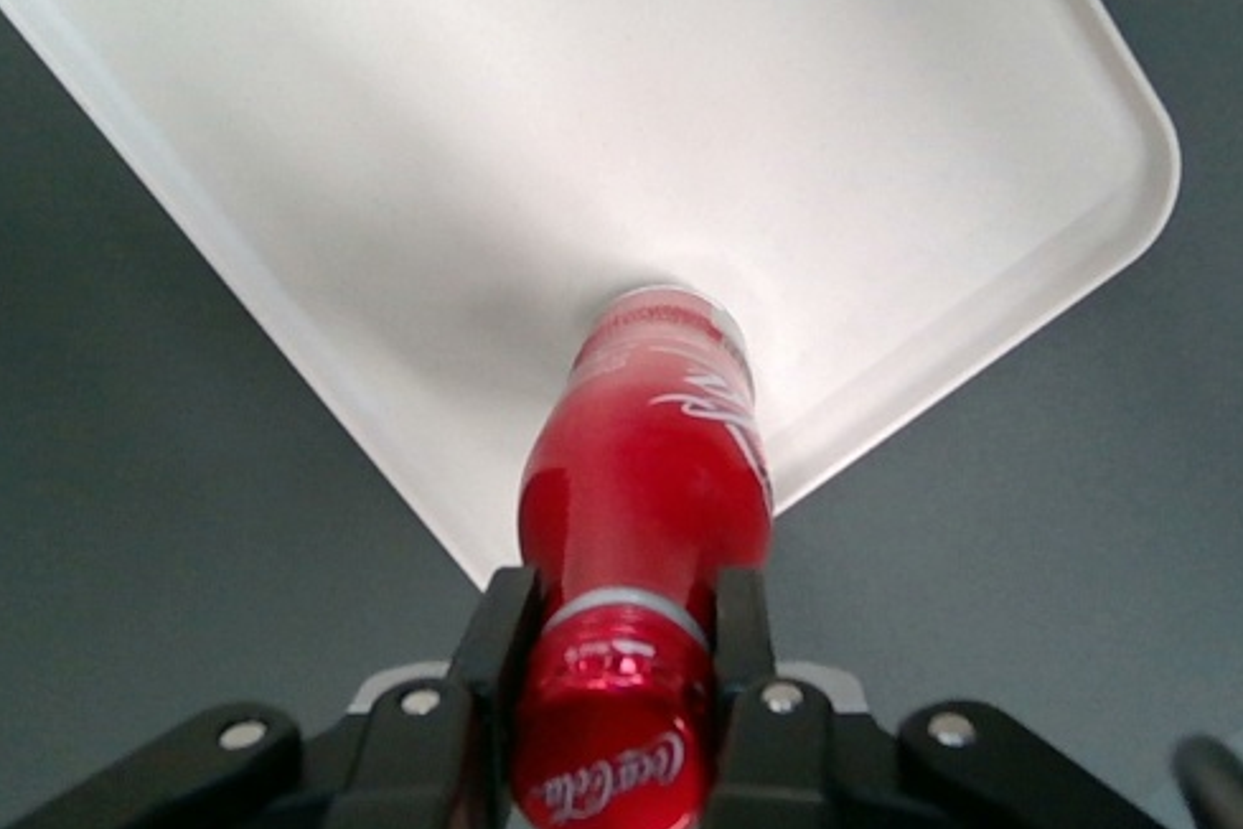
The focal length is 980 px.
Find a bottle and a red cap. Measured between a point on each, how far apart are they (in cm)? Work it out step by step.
Bottle: pixel (644, 481), depth: about 16.2 cm
Red cap: pixel (608, 761), depth: about 12.0 cm
Gap in the image plane: about 2.6 cm
Depth gap = 16.2 - 12.0 = 4.2 cm
Distance = sqrt(gap in the image plane^2 + depth gap^2) = sqrt(2.6^2 + 4.2^2) = 4.9 cm
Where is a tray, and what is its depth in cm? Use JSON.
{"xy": [491, 3], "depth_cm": 29.1}
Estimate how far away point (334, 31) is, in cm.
28.8
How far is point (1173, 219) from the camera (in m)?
0.329
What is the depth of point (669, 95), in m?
0.302
